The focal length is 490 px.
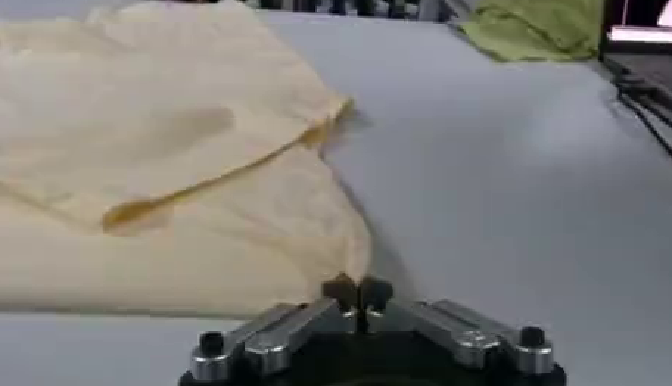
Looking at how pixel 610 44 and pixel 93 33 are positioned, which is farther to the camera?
pixel 610 44

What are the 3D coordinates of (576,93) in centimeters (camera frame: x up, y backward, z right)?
(9.6, -46.6, 23.4)

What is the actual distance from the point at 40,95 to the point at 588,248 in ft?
1.241

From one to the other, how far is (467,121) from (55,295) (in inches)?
12.11

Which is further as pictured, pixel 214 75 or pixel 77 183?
pixel 214 75

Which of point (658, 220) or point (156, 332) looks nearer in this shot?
point (156, 332)

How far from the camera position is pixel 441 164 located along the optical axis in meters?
0.335

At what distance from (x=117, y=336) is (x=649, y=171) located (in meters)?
0.367

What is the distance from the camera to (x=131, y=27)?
1.538ft

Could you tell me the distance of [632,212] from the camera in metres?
0.312

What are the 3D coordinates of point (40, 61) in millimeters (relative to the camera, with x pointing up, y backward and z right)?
(105, -390, -236)

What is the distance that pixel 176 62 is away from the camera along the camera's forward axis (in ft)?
1.360

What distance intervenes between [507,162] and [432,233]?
0.355ft

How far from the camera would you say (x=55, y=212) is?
0.254 meters

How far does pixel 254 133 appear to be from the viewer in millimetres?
325

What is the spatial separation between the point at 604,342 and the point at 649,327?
29mm

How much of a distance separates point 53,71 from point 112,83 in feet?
0.163

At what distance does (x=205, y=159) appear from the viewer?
30.0cm

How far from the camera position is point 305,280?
0.229 metres

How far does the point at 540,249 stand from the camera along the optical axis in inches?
10.72

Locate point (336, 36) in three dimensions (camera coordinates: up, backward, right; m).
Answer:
(0.167, -0.519, 0.001)

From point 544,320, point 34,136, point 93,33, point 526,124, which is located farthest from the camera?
point 93,33

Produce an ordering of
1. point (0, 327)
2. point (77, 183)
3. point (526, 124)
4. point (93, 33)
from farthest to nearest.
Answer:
point (93, 33) → point (526, 124) → point (77, 183) → point (0, 327)
